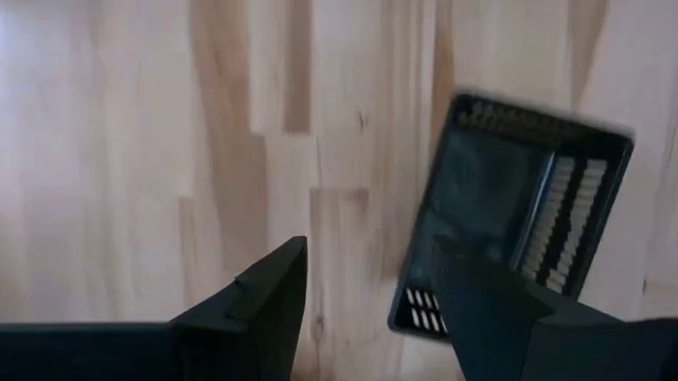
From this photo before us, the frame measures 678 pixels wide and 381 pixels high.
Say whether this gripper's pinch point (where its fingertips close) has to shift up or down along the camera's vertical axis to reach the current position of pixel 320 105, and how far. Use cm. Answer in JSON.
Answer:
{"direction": "up", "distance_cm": 8.4}

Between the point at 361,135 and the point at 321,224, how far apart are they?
0.074 metres

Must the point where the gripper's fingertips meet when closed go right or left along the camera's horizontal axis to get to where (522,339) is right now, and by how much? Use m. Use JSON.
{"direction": "right", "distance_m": 0.023}

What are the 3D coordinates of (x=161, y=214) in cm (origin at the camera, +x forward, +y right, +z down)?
(26.2, -13.8, 1.6)

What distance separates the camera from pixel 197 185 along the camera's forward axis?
25.9 cm

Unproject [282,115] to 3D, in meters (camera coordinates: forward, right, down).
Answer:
(0.252, -0.043, -0.057)

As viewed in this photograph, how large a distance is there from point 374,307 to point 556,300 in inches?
8.69

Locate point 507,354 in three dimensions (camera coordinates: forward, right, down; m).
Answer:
(0.066, 0.032, 0.031)

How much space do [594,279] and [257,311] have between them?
0.307 metres

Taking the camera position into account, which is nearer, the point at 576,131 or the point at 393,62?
the point at 576,131

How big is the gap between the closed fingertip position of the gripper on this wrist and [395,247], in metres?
0.162

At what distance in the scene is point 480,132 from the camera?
0.253 metres

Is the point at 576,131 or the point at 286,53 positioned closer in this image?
the point at 576,131

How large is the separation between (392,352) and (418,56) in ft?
0.762

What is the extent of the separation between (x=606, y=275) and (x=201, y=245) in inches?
12.66

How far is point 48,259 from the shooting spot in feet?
0.875

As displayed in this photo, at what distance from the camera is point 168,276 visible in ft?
0.883

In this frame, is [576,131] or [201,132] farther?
[201,132]

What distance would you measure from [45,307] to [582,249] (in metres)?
0.396

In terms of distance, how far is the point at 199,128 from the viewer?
0.253m

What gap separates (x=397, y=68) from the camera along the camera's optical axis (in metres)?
0.247

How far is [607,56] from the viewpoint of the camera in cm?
24.6

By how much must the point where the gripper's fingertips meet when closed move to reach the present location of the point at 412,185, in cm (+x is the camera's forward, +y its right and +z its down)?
(15.0, 4.4, -2.5)

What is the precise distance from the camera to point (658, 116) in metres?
0.253

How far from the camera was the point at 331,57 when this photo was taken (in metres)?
0.246
